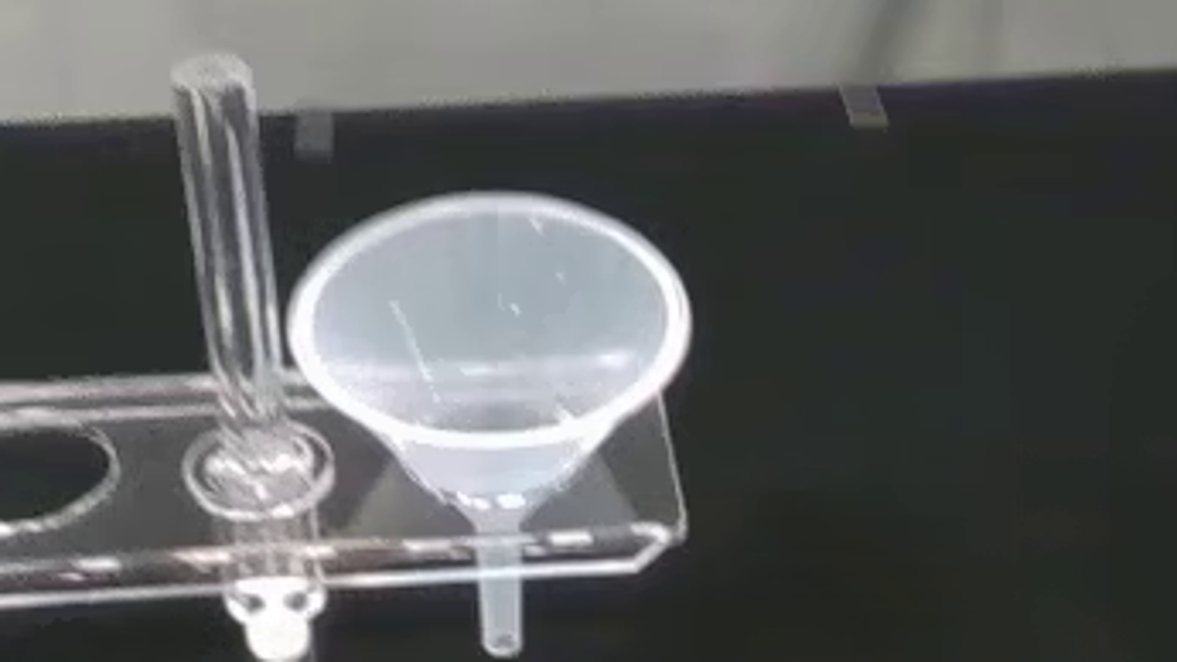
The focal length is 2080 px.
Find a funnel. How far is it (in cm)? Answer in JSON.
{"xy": [492, 360], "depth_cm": 50.3}
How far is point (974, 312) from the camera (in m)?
0.883
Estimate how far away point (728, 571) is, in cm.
75.2
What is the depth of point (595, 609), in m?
0.738
